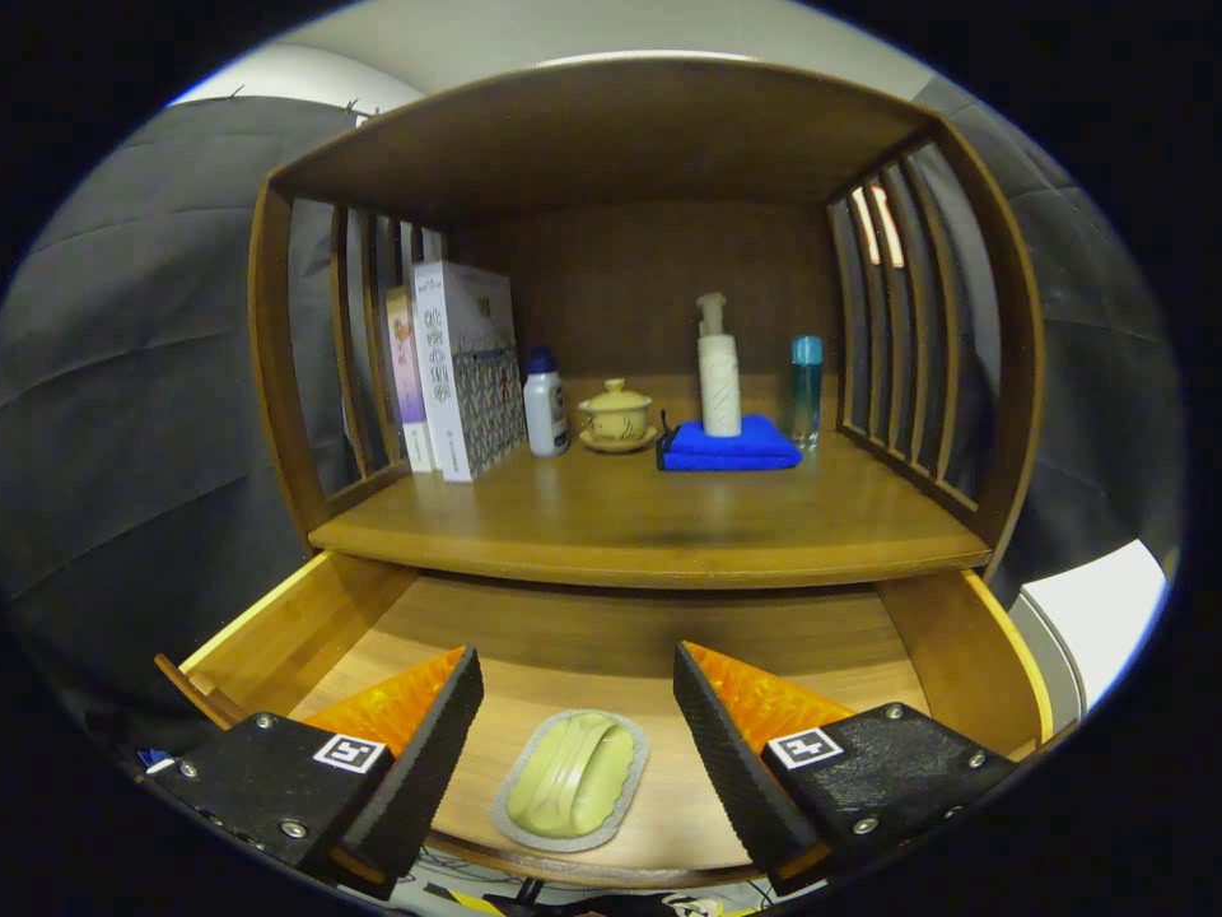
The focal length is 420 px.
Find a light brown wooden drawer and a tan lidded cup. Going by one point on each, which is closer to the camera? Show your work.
Light brown wooden drawer: at (307, 625), depth ~ 26.7 cm
Tan lidded cup: at (619, 414), depth ~ 42.6 cm
Compare the depths: 26.7 < 42.6
Closer: light brown wooden drawer
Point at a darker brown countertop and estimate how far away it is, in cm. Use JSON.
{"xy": [638, 517], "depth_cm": 30.0}
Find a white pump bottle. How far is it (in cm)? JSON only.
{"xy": [718, 371], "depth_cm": 41.8}
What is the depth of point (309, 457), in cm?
30.7
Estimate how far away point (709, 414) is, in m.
0.44
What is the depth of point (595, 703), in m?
0.25
